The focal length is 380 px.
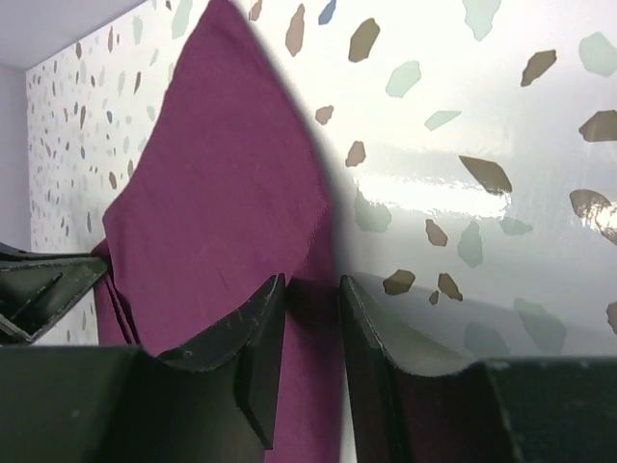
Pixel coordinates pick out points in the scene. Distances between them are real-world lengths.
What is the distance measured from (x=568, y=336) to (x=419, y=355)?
0.185 feet

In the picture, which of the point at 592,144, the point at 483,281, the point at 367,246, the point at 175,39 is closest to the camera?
the point at 592,144

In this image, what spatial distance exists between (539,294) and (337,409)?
9.2cm

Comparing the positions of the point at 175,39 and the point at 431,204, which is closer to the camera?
the point at 431,204

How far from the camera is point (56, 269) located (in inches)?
12.14

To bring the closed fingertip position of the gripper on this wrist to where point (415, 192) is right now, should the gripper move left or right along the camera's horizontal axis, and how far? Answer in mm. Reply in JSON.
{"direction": "right", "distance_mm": 35}

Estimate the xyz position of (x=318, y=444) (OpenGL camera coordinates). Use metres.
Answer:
(0.001, -0.087, -0.159)

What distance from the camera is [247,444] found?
0.074m

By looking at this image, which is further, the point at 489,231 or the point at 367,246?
the point at 367,246

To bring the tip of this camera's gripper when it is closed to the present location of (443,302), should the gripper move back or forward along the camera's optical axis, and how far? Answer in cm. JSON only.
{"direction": "back", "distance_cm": 2.4}

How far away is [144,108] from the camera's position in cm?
27.8

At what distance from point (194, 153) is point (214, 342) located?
16.9cm

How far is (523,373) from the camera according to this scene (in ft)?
0.106

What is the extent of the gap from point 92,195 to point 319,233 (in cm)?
31.8

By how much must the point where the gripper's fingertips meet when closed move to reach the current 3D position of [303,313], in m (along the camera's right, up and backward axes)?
(-0.004, -0.014, -0.009)

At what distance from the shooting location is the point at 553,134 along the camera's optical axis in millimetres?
101

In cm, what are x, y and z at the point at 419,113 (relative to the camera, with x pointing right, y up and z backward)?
(3.5, 4.2, -12.8)

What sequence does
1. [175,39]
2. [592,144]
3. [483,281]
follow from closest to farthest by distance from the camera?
[592,144]
[483,281]
[175,39]

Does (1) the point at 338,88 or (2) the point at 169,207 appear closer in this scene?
(1) the point at 338,88

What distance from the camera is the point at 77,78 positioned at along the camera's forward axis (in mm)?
388

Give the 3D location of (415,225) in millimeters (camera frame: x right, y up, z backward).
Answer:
(34, 4, -131)

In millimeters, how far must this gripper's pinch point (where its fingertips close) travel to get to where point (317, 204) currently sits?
32

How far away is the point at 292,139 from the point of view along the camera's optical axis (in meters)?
0.166

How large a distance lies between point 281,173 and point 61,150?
40.4 cm

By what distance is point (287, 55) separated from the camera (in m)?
0.171

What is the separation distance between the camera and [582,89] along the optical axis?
0.316ft
